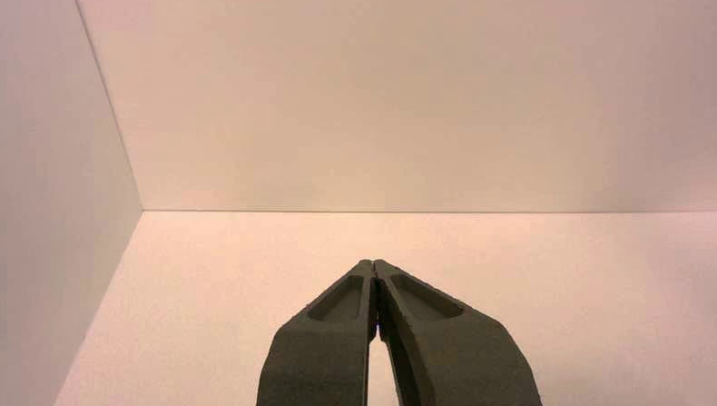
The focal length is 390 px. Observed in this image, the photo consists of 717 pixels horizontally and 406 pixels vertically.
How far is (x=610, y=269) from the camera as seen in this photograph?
1.844 ft

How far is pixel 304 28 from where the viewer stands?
0.447 metres

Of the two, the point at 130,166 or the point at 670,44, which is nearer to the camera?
the point at 670,44

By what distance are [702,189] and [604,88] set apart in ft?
0.932

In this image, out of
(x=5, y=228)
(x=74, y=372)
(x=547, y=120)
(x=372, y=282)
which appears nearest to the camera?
(x=372, y=282)

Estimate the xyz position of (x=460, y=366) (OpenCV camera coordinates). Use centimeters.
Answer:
(1.9, 3.0, 7.2)

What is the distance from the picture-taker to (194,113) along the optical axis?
50.6 cm

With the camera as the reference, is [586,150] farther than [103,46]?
Yes

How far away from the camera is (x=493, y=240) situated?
0.589 m

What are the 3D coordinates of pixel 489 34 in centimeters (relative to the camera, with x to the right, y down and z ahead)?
(15.1, -19.5, 45.9)

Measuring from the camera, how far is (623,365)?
1.486 ft

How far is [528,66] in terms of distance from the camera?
0.486 metres

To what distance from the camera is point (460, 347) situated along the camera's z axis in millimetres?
78

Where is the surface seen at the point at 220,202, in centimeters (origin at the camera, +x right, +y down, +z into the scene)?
(-21.3, -0.1, 59.9)

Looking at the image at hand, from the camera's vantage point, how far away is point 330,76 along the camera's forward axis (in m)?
0.484

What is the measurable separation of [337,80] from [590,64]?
31.1 centimetres

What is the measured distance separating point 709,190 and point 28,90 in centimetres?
90.9

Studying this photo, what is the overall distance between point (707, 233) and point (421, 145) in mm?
491

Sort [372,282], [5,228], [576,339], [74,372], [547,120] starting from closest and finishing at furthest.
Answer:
1. [372,282]
2. [5,228]
3. [74,372]
4. [576,339]
5. [547,120]

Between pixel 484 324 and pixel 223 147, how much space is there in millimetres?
511

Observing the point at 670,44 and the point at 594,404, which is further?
the point at 670,44

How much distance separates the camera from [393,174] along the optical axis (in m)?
0.581

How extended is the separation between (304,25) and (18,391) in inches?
18.40
